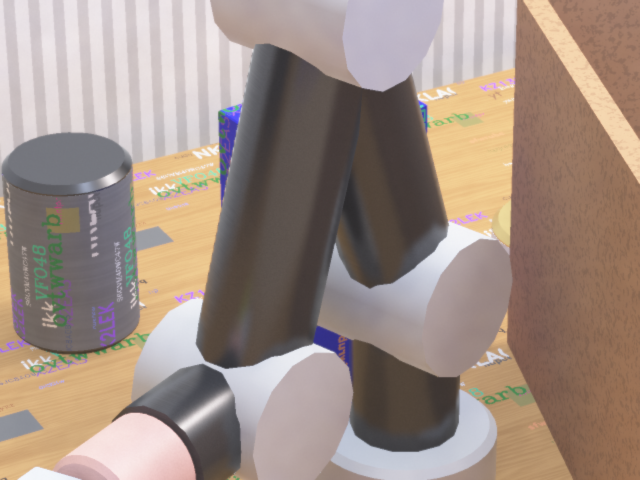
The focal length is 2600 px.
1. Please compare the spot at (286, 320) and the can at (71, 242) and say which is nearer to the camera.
The spot at (286, 320).
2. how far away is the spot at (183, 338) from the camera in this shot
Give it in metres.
1.27 meters.
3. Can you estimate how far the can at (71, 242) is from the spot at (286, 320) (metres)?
0.25 meters.
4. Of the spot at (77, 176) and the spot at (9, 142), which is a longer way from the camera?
The spot at (9, 142).
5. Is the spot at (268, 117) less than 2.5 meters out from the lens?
Yes.
